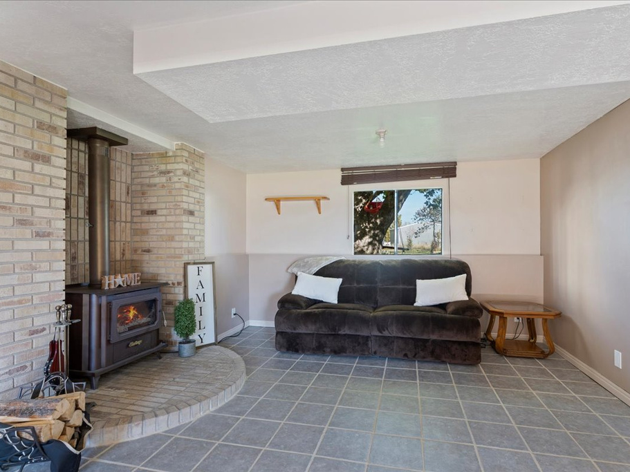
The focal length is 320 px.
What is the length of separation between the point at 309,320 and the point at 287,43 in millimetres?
2764

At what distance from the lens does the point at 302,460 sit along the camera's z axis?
1.85 metres

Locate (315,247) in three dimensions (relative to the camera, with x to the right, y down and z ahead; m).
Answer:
(0.01, 0.18, 4.84)

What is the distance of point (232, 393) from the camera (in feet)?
8.75

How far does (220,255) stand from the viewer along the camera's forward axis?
4396 millimetres

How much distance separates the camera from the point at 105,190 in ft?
9.88

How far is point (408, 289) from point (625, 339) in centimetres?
204

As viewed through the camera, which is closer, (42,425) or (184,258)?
(42,425)

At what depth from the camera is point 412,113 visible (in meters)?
2.67

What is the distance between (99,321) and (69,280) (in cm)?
67

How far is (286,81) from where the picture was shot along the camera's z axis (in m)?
1.81

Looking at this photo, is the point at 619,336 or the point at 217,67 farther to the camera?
the point at 619,336

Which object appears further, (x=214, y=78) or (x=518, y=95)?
(x=518, y=95)

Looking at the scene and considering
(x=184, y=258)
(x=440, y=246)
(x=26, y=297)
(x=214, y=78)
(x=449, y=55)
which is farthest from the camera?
(x=440, y=246)

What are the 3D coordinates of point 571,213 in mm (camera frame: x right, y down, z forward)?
(2624, -225, 3168)

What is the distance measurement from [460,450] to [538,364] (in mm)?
1879

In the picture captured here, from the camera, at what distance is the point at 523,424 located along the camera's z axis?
2125mm

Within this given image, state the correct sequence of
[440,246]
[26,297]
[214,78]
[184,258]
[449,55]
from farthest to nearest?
[440,246], [184,258], [26,297], [214,78], [449,55]

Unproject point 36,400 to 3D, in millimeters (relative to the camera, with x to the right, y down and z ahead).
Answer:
(-1555, 924, 1890)

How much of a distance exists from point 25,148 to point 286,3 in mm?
1940

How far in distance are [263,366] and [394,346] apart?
139 cm

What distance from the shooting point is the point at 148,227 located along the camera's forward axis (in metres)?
3.75

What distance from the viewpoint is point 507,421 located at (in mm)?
2166
